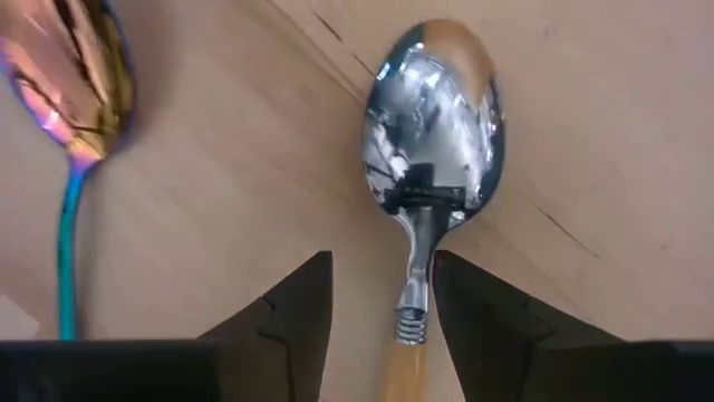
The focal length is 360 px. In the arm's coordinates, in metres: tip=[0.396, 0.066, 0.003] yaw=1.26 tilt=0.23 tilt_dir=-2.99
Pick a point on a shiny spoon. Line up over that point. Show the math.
Shiny spoon: pixel (433, 123)
Where the gripper would land: (389, 252)
Offset right in the picture ≈ 0.012 m
Offset up in the picture ≈ 0.041 m
Picture right, in the arm's axes = (cos(yaw), sin(yaw)) = (cos(1.26), sin(1.26)) = (0.306, 0.952)
Picture up, in the arm's axes = (-sin(yaw), cos(yaw)) = (-0.952, 0.306)
Move = offset right × picture right + offset up × picture up = 0.012 × (0.306, 0.952) + 0.041 × (-0.952, 0.306) = (-0.035, 0.024) m
Target = tip + move = (0.396, 0.066) + (-0.035, 0.024) = (0.361, 0.090) m
Length of the move = √((-0.035)² + 0.024²) = 0.042 m
Already lined up (within 0.02 m)? 0.042 ≥ 0.02, so no
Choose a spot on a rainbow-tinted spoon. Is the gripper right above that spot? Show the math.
Rainbow-tinted spoon: pixel (67, 77)
Where the gripper would land: (389, 252)
Offset right in the picture ≈ -0.089 m
Offset up in the picture ≈ 0.053 m
Picture right, in the arm's axes = (cos(yaw), sin(yaw)) = (cos(1.26), sin(1.26)) = (0.306, 0.952)
Picture up, in the arm's axes = (-sin(yaw), cos(yaw)) = (-0.952, 0.306)
Move = offset right × picture right + offset up × picture up = -0.089 × (0.306, 0.952) + 0.053 × (-0.952, 0.306) = (-0.078, -0.069) m
Target = tip + move = (0.396, 0.066) + (-0.078, -0.069) = (0.318, -0.003) m
Length of the move = √((-0.078)² + (-0.069)²) = 0.104 m
Lined up (within 0.02 m)? 0.104 ≥ 0.02, so no
